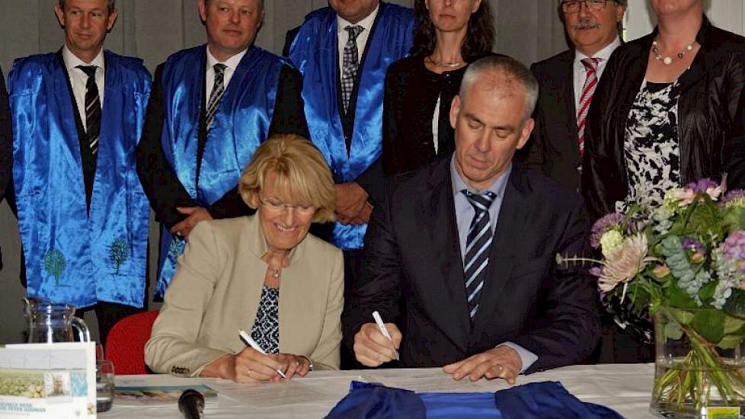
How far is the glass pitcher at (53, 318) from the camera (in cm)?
223.6
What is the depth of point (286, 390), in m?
2.652
